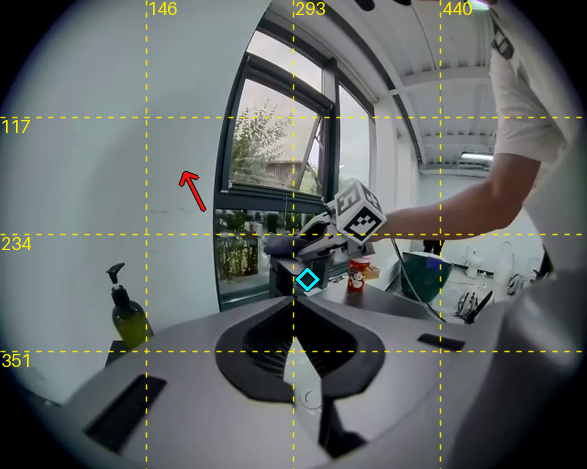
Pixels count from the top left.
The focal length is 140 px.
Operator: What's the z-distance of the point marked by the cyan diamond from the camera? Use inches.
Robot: roughly 44.1 in
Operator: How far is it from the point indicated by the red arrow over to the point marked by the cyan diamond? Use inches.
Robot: roughly 42.4 in
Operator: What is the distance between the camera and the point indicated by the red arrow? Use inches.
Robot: roughly 10.4 in
